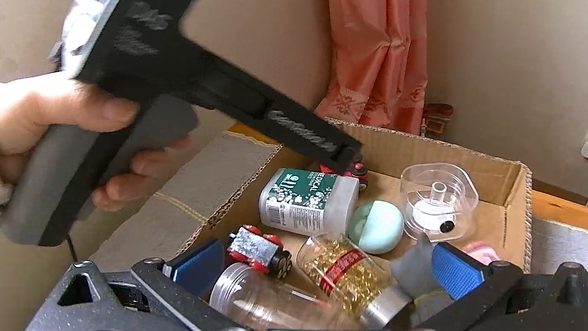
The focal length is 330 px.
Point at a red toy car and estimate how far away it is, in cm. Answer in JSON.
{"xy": [261, 250], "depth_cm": 24.7}
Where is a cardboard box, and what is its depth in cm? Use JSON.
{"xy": [503, 184], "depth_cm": 31.7}
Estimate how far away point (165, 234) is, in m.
0.339
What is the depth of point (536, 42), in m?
0.769
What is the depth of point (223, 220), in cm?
26.9
